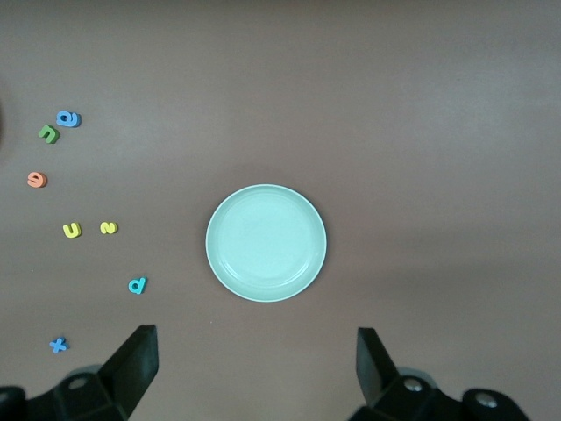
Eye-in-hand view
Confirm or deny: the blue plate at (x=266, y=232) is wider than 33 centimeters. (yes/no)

No

